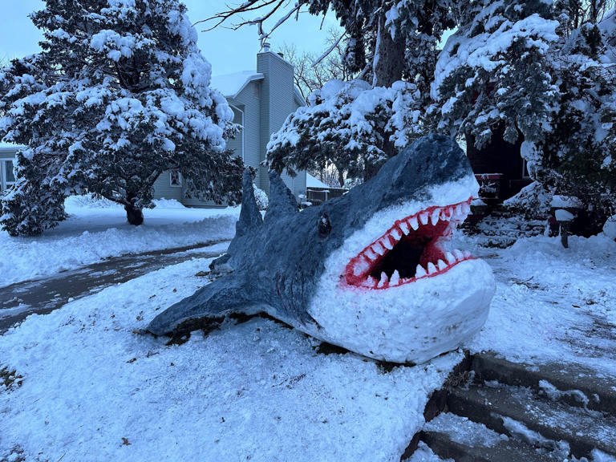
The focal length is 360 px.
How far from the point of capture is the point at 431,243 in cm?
238

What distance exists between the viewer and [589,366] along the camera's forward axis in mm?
2217

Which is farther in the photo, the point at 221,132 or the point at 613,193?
the point at 221,132

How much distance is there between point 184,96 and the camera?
9.73 m

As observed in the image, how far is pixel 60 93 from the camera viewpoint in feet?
26.2

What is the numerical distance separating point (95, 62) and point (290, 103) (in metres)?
15.0

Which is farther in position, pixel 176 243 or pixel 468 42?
pixel 176 243

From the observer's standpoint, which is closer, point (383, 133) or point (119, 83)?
point (383, 133)

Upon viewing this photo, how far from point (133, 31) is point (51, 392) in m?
9.56

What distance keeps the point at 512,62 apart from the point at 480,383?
3.76m

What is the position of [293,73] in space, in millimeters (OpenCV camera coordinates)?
(-952, -10117, 23406)

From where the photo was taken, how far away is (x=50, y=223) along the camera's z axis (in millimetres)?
8867

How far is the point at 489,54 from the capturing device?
14.0 ft

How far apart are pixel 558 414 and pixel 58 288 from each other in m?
6.15

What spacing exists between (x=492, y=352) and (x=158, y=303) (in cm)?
321

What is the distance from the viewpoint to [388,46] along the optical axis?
6672mm

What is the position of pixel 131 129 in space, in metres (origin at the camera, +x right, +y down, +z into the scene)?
(-3.81, -2.19, 7.86)

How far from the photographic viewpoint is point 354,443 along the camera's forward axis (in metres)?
1.87

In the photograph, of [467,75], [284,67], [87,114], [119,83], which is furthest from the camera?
[284,67]

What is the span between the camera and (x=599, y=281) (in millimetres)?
3939

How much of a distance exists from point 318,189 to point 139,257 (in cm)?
1999

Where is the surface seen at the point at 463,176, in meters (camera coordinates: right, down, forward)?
(0.81, -0.29, 1.89)

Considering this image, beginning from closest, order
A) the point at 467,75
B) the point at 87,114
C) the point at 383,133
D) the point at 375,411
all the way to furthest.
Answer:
the point at 375,411 < the point at 467,75 < the point at 383,133 < the point at 87,114
